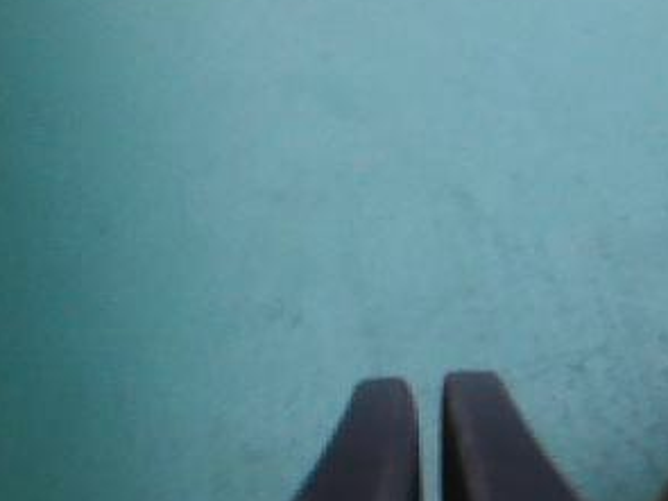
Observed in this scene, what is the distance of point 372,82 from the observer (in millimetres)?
445

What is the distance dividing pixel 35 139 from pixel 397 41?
5.76 inches

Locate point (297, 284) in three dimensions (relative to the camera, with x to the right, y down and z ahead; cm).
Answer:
(-1.3, 1.2, 40.7)

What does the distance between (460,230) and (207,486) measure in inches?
5.11

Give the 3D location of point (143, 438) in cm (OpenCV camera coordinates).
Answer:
(-6.2, 6.1, 38.0)

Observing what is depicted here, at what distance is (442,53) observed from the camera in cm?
45.3

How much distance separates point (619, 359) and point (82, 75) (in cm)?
22.9

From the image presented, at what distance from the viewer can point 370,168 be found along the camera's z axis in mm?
429

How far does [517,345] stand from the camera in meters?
0.403

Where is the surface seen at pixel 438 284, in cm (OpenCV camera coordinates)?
(3.8, 1.2, 41.1)

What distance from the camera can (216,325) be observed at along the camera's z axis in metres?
0.398

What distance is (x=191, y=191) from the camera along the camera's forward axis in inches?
16.50

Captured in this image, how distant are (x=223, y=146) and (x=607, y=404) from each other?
0.561ft

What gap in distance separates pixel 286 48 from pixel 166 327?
126mm

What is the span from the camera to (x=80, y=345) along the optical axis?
1.283 feet

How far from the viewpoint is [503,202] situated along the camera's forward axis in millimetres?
427

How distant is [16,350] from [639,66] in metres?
0.267

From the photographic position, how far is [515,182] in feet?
1.413
